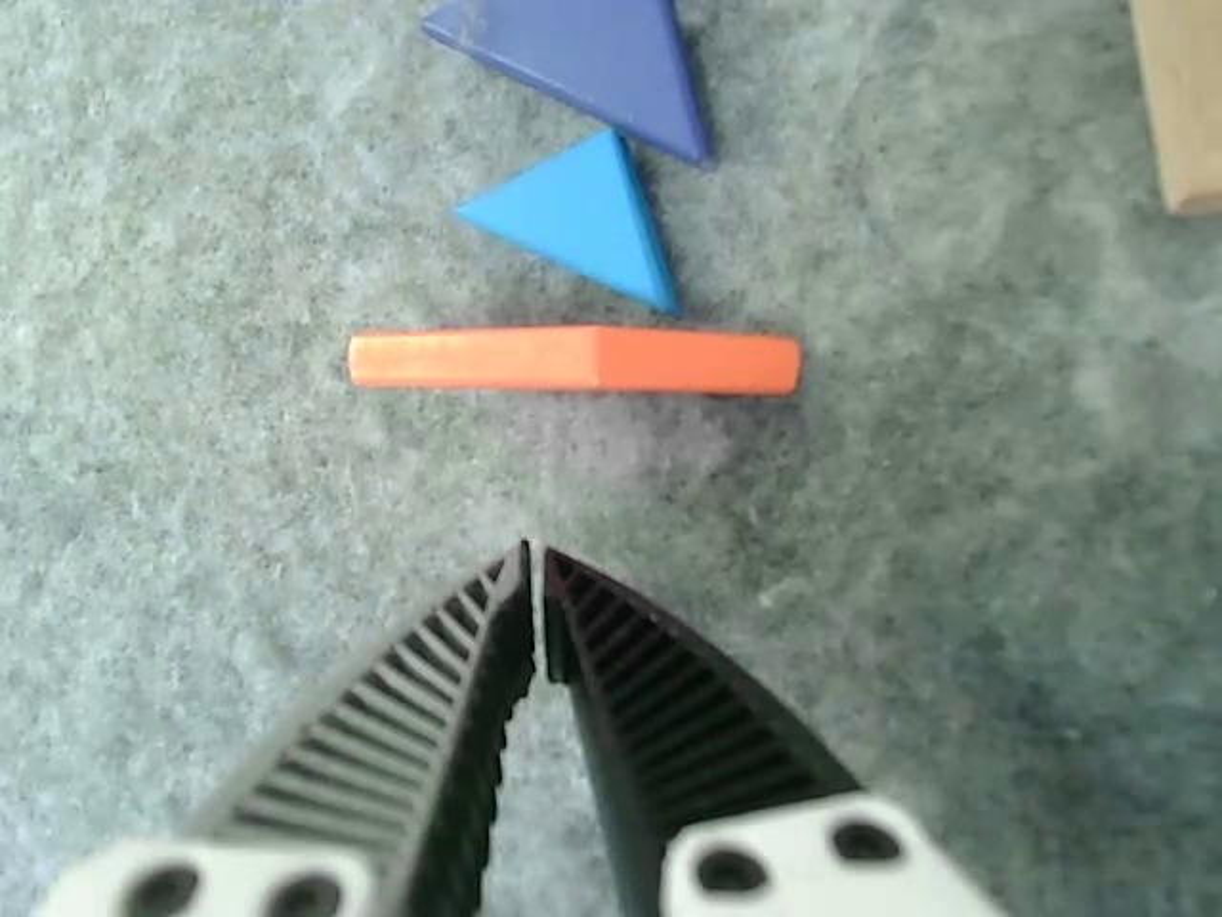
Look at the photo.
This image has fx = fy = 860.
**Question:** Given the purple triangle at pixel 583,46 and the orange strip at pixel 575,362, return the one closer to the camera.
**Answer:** the orange strip

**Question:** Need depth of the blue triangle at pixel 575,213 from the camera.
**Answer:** 16.6 cm

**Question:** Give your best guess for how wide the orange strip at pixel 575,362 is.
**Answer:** 1.0 cm

